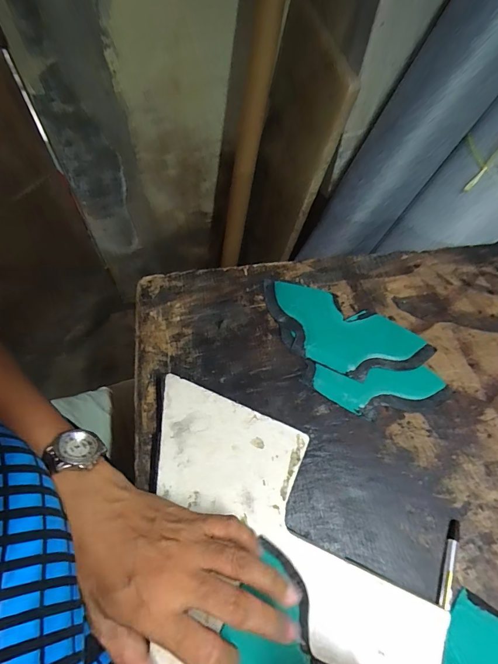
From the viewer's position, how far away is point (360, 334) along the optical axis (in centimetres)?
39.5

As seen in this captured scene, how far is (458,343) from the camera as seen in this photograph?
1.318 ft

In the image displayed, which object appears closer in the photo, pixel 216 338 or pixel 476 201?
pixel 216 338

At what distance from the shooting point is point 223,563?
0.771ft

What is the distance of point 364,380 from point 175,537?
0.228 m

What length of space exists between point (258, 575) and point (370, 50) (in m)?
0.557

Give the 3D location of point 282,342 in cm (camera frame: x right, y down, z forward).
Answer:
(3.6, 1.2, 39.1)

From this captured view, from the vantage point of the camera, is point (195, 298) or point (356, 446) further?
point (195, 298)

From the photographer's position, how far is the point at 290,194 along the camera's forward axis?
0.784 m

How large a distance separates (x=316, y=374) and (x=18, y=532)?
0.894 feet

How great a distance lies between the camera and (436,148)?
44.6 cm

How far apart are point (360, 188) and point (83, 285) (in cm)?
82.7

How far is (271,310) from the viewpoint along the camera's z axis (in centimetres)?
41.3

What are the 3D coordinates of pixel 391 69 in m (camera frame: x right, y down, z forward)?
(0.182, -0.333, 0.460)

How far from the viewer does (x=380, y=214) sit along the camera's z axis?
1.743 feet

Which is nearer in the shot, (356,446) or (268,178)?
(356,446)

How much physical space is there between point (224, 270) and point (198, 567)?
11.95 inches

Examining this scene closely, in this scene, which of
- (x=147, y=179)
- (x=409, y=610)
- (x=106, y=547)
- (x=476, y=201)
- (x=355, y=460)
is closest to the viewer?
(x=106, y=547)

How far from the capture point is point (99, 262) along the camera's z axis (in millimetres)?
1051

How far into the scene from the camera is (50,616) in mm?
181

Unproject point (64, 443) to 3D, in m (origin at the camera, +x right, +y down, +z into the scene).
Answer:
(-0.133, 0.081, 0.261)

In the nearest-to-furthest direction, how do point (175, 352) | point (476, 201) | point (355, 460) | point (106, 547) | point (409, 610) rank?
point (106, 547), point (409, 610), point (355, 460), point (175, 352), point (476, 201)

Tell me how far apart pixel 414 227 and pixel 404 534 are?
0.399 m
